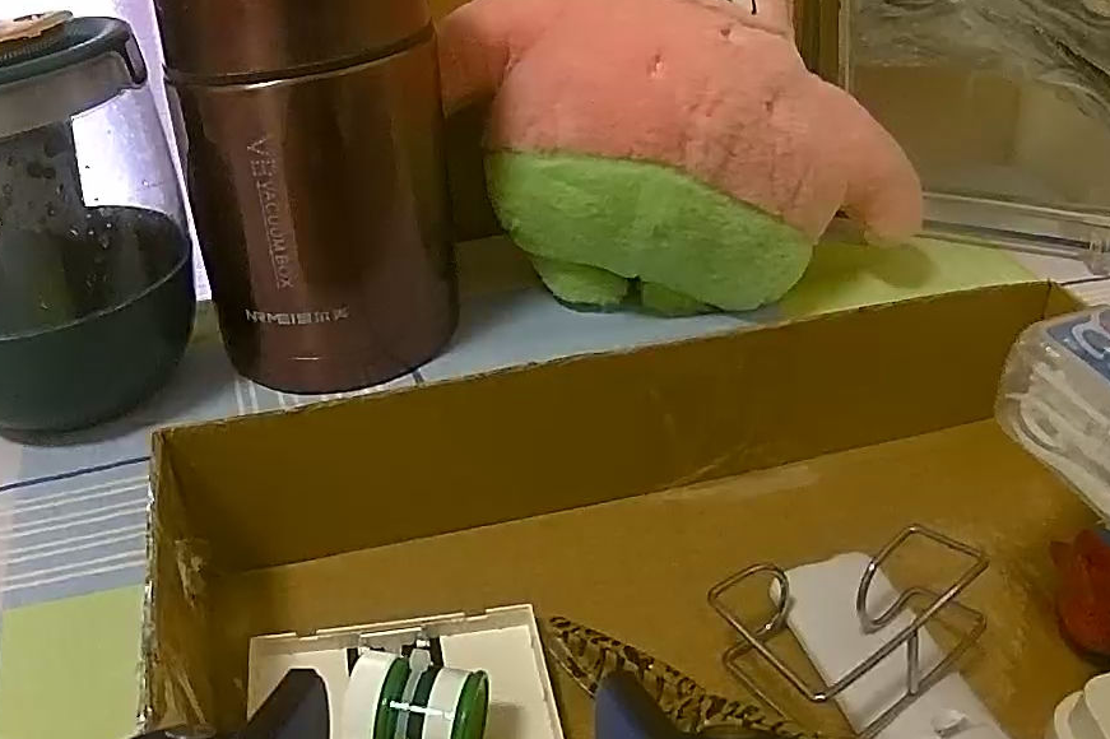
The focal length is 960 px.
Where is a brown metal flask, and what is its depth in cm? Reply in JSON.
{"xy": [297, 37], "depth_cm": 32.1}
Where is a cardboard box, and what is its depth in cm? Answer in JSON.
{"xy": [602, 486], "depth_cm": 32.5}
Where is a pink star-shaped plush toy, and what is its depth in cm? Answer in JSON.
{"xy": [665, 147], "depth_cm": 36.0}
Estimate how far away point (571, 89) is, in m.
0.372
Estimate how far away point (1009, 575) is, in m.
0.290
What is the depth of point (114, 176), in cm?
36.1
